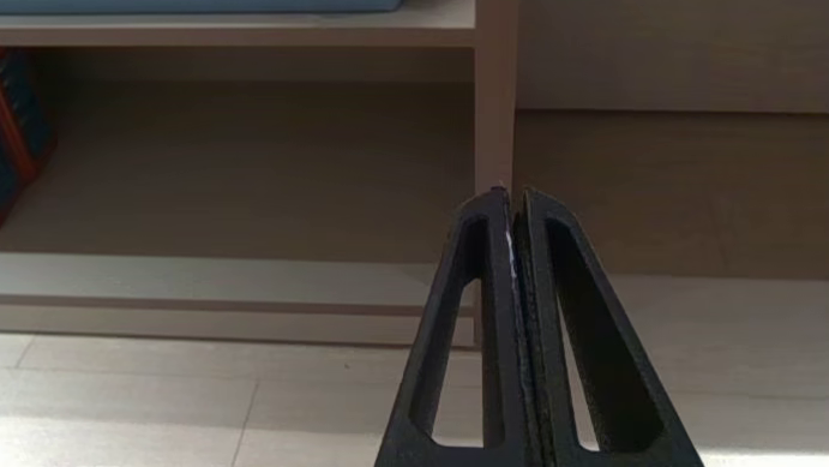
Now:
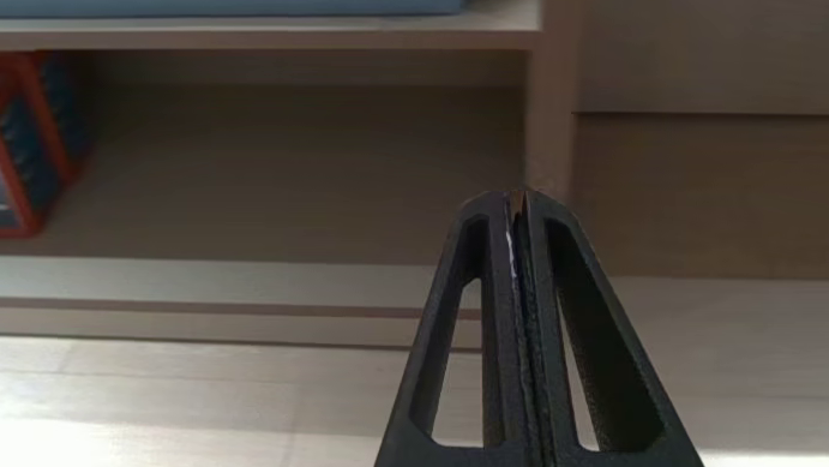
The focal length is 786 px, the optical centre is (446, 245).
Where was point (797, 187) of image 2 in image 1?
[759, 185]
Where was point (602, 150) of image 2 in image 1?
[567, 147]
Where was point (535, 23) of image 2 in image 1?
[472, 20]
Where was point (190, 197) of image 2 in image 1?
[150, 193]
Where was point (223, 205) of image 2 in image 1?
[183, 202]
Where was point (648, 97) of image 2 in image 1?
[614, 95]
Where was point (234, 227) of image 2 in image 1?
[193, 223]
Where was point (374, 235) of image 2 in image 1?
[332, 232]
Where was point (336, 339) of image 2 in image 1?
[291, 335]
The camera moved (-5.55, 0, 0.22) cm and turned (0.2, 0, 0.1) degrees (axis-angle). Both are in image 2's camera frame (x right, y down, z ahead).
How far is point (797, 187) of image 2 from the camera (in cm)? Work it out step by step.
In image 1: (759, 185)
Lens distortion: small
With the camera's turn undone = (759, 185) rotated by (-0.2, 0, -0.1) degrees = (759, 187)
Disparity in x = 759 − 797 = -38 px
Pixels from centre = 759 − 446 = 313 px
Depth = (focal length × move right − pixels from centre × move ahead) / disparity = (786 × (-5.55) − 313 × 0.22) / (-38) = (-4362.3 − 68.86) / (-38) = -4431.16 / (-38) = 116.6 cm
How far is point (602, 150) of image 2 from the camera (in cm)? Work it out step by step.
In image 1: (567, 147)
Lens distortion: small
With the camera's turn undone = (567, 147) rotated by (-0.2, 0, -0.1) degrees = (567, 150)
Disparity in x = 567 − 602 = -35 px
Pixels from centre = 567 − 446 = 121 px
Depth = (focal length × move right − pixels from centre × move ahead) / disparity = (786 × (-5.55) − 121 × 0.22) / (-35) = (-4362.3 − 26.62) / (-35) = -4388.92 / (-35) = 125.4 cm
